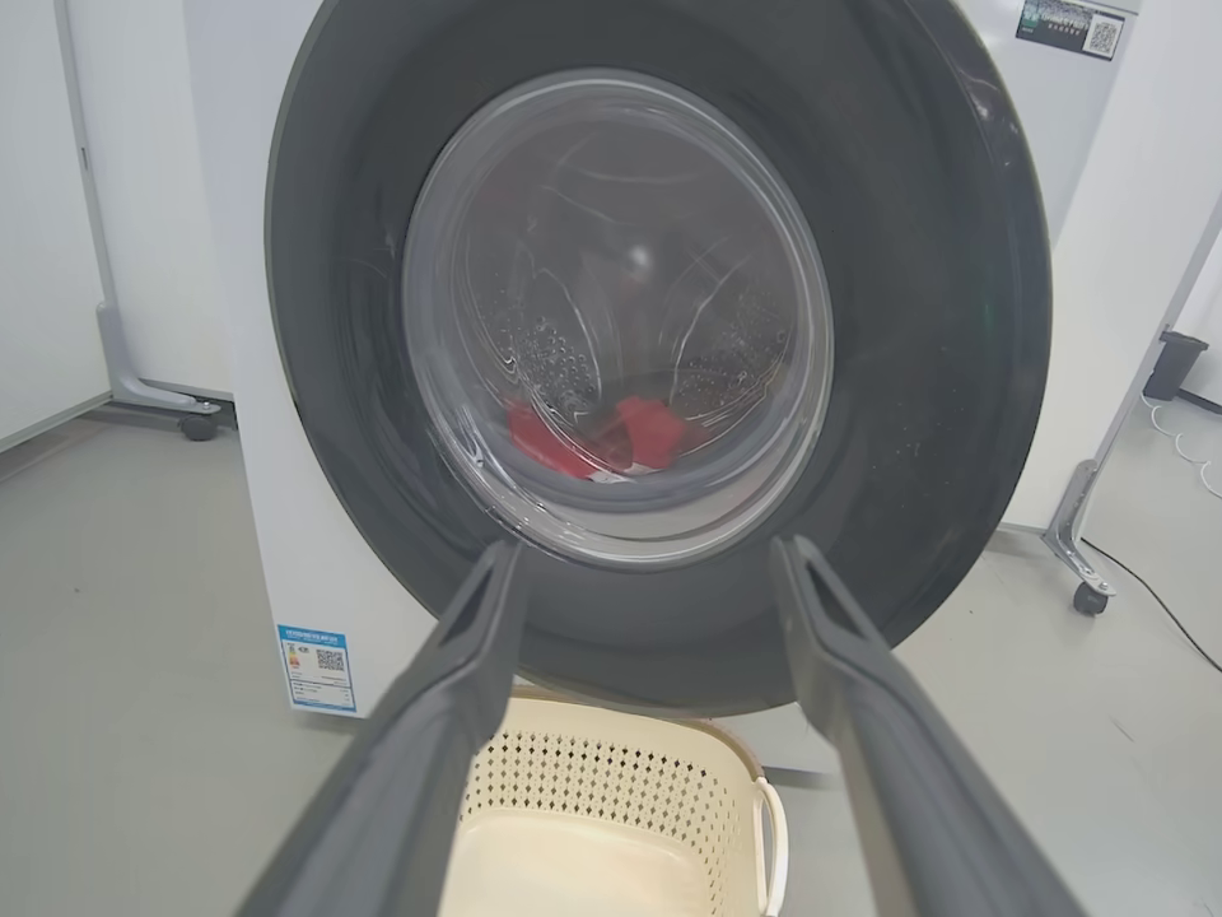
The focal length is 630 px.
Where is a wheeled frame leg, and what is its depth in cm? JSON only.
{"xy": [1060, 536], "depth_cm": 113.3}
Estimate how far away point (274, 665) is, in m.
0.63
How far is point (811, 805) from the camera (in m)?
0.67
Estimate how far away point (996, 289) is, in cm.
26.4
